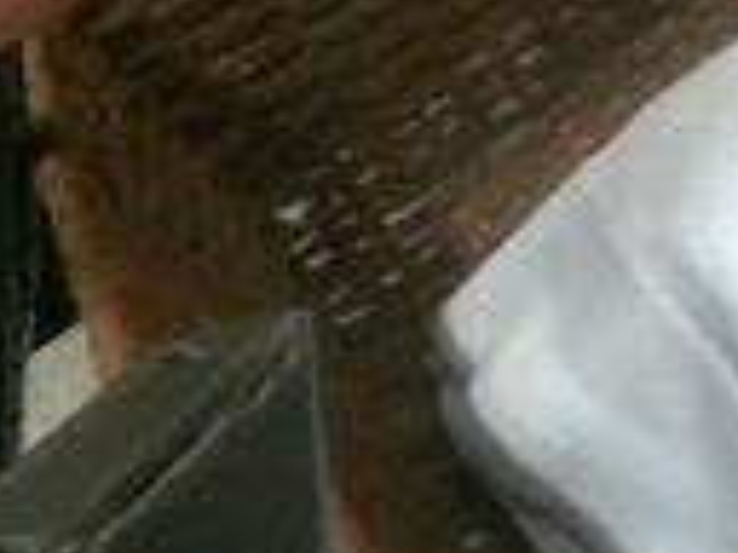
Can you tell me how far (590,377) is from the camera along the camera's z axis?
0.232m

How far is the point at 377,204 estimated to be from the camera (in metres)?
0.336

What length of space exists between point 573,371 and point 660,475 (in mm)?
30

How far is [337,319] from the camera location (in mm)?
326

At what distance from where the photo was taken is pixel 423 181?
33.8 centimetres

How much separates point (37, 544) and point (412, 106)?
0.264 meters

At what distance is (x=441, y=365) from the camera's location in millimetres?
275

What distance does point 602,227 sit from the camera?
0.789ft

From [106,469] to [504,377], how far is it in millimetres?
178

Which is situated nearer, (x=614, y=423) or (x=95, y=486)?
(x=95, y=486)

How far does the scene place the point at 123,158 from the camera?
25.6 cm

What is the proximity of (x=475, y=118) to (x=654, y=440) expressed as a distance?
0.453 feet

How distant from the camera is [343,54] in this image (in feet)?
1.026

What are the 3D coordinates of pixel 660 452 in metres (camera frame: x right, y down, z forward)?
(0.051, 0.031, 0.215)

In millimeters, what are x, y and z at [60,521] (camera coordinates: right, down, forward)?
(-15, 13, 71)

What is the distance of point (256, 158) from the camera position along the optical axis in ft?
1.050

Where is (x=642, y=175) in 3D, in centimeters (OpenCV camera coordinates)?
(5.2, -1.9, 23.5)

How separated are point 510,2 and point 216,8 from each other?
72mm

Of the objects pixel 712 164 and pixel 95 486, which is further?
pixel 712 164

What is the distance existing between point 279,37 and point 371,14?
0.022 metres
